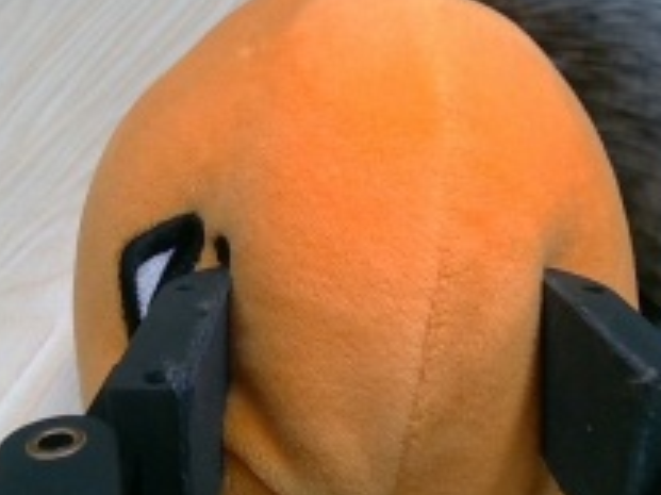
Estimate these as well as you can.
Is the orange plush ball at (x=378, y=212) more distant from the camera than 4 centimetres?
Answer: Yes
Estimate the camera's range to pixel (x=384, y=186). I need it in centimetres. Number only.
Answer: 8.4
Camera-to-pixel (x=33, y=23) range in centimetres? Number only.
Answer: 34.7
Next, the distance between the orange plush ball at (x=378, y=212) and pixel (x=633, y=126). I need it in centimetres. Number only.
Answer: 8.4
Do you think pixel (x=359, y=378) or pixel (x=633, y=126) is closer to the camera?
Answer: pixel (x=359, y=378)
